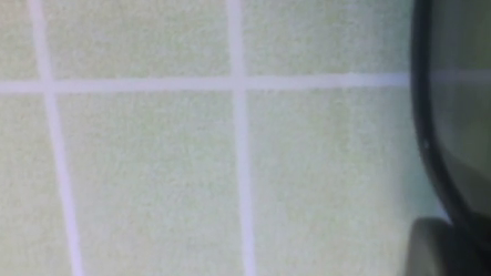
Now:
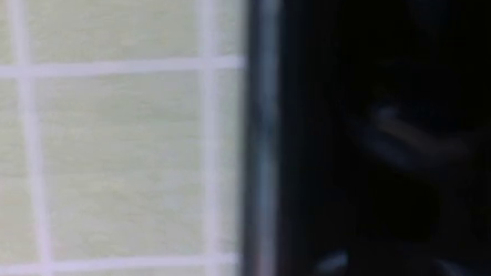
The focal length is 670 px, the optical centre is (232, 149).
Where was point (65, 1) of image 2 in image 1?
out of view
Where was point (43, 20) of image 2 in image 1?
out of view
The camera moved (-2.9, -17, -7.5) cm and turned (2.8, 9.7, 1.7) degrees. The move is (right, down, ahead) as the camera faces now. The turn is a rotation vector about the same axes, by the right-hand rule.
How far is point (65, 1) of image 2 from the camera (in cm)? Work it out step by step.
In image 1: out of view, so can't triangulate
Estimated depth ~ 14.1 cm
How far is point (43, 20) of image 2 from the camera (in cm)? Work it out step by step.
In image 1: out of view, so can't triangulate
Estimated depth ~ 14.2 cm
